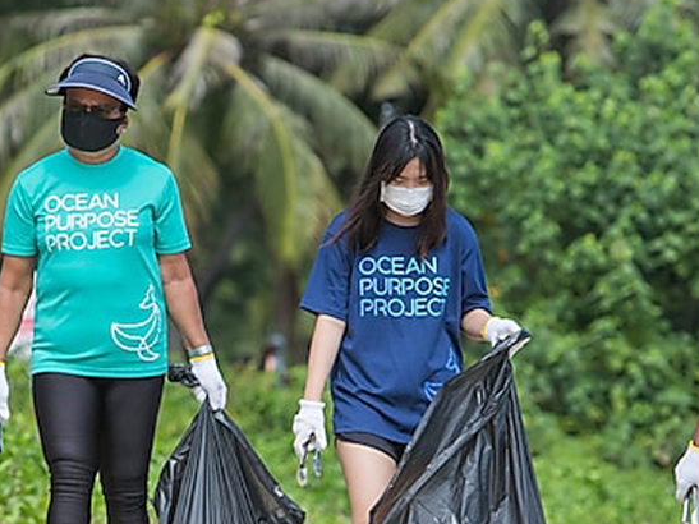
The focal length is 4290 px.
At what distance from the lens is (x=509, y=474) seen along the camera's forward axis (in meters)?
11.8

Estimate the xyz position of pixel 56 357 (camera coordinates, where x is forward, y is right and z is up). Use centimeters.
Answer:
(1177, -80, -26)

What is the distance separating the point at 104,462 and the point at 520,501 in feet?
3.97

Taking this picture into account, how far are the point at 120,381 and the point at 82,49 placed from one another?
35.7m

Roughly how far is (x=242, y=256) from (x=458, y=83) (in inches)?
1290

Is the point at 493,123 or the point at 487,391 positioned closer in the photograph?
the point at 487,391

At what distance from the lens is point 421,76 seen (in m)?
48.2

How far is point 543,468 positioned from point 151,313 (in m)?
20.5

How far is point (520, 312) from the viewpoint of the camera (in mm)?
37813

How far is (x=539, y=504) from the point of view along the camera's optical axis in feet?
38.4

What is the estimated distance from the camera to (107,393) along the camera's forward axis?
39.1 feet

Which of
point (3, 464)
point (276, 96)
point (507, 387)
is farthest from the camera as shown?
point (276, 96)

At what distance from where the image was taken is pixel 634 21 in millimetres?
46989

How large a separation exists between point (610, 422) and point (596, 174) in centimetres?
219

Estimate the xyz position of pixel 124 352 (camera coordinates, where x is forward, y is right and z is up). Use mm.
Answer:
(11817, -620, -248)

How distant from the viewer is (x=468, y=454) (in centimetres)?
1172

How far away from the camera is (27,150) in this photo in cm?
4549

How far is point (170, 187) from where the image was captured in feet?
39.4

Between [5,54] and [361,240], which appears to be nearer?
[361,240]

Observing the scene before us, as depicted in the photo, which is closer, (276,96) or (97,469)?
(97,469)

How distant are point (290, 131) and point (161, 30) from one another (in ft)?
10.6

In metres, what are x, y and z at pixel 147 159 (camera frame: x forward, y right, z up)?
(12.16, -0.57, 0.29)

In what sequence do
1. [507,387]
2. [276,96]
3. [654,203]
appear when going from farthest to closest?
1. [276,96]
2. [654,203]
3. [507,387]
